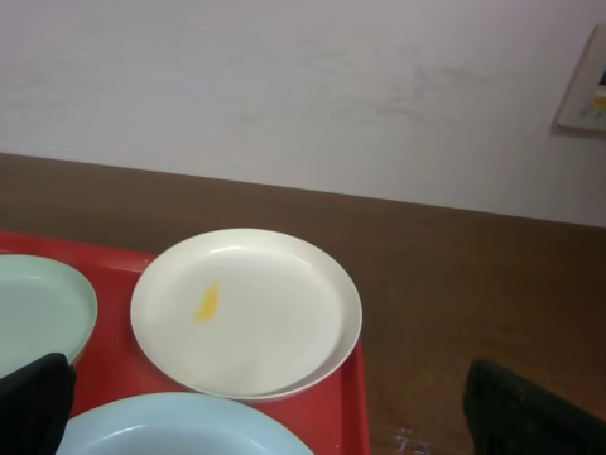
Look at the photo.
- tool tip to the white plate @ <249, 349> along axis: 18 cm
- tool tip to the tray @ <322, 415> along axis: 13 cm
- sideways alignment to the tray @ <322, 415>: right 4 cm
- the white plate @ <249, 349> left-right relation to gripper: left
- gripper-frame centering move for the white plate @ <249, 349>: left 1 cm / down 15 cm
